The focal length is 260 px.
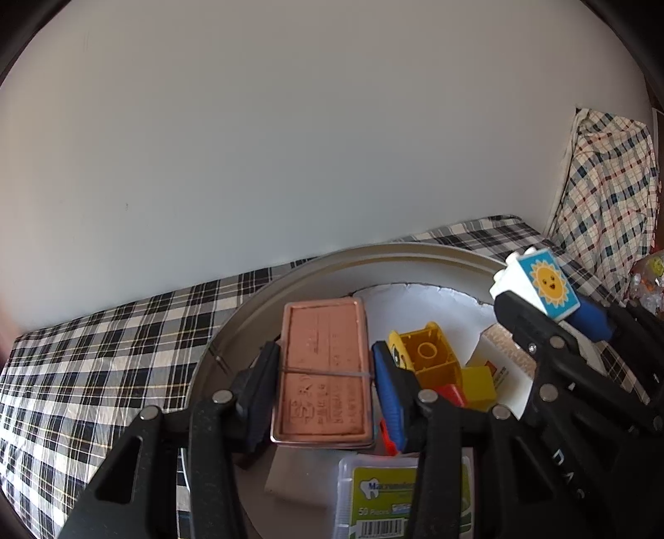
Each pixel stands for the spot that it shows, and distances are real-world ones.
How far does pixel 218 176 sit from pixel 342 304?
0.22 meters

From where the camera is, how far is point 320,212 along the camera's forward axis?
308 mm

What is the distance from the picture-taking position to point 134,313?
0.27 metres

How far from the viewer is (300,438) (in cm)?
8.1

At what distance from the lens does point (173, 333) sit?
234 millimetres

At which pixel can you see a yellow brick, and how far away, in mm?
(432,354), 145 mm

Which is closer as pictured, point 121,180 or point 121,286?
point 121,180

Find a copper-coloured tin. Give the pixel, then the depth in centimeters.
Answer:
(324,369), 10.2 centimeters

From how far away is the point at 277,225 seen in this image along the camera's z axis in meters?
0.30

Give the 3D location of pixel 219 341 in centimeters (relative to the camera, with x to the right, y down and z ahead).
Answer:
(-7.1, 4.5, 14.5)

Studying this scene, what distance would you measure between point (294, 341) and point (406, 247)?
0.14 meters

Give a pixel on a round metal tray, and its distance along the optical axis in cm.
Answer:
[248,307], 16.8 cm

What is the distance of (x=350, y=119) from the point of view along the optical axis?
0.832ft

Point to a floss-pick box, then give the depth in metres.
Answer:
(381, 495), 0.074 metres

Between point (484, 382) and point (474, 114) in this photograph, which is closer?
point (484, 382)

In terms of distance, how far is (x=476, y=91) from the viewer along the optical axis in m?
0.26

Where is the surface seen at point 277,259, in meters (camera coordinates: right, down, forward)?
(-0.071, -0.014, 0.326)

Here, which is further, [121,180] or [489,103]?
[489,103]

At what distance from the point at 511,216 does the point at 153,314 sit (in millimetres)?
612

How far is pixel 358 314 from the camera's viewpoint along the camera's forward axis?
120 millimetres

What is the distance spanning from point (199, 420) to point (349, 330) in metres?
0.07
